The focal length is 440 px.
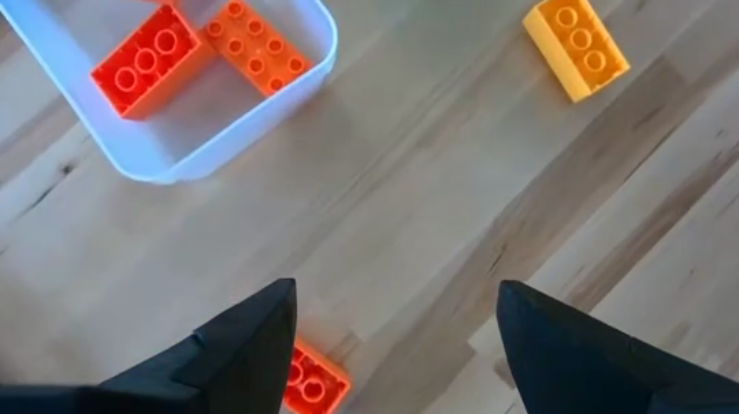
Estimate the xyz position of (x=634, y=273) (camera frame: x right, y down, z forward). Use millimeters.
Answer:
(174, 44, 290)

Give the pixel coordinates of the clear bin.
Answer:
(282,88)

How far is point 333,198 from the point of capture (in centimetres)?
27.9

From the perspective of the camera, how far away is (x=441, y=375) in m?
0.28

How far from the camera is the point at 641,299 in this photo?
0.29m

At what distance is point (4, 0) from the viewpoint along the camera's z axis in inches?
8.77

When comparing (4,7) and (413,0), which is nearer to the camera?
(4,7)

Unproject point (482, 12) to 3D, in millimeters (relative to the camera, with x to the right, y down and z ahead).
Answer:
(74, -127, 296)

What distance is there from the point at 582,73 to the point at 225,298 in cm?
26.3

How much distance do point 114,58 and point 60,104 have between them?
0.06 metres

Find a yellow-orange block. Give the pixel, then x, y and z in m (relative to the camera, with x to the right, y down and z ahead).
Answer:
(579,38), at (0.132, -0.105, 0.282)

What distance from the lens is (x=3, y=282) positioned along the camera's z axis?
260mm

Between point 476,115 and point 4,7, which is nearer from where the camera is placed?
point 4,7

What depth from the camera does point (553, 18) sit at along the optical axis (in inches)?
10.98

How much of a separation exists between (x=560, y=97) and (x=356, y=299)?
18.8cm

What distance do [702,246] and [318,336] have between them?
10.28 inches

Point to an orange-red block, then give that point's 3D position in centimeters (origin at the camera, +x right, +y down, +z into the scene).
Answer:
(316, 384), at (-3.0, 10.2, 25.0)

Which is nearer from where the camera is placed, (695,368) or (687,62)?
(695,368)

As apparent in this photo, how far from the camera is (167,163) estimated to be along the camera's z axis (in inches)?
10.70

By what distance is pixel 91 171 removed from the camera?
0.884ft
